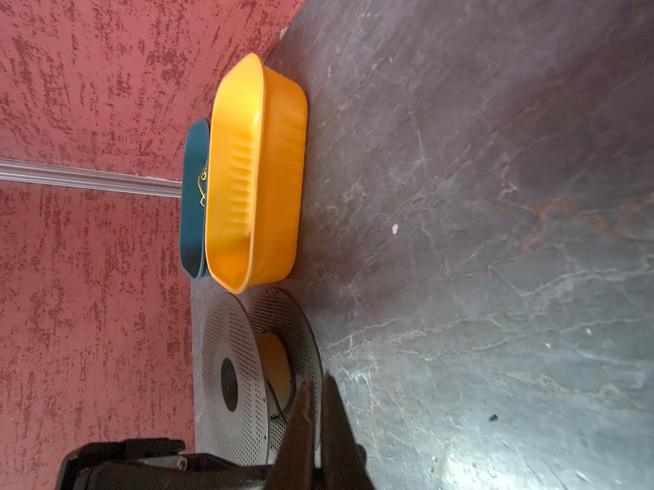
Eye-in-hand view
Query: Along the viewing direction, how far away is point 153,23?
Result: From the look of it, point 153,23 is 338 millimetres from the camera.
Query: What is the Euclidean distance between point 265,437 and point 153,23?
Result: From point 265,437 to point 153,23 it is 470 millimetres.
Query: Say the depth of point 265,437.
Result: The picture puts point 265,437 at a depth of 247 millimetres.
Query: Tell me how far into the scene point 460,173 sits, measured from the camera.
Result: From the viewpoint of this photo, point 460,173 is 184 millimetres away.
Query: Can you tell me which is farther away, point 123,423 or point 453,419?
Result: Ranking point 123,423 and point 453,419 by depth, the farther comes out as point 123,423.
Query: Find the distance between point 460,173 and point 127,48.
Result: The distance of point 460,173 from point 127,48 is about 460 millimetres.
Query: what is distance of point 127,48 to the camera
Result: The estimated depth of point 127,48 from the camera is 364 millimetres.
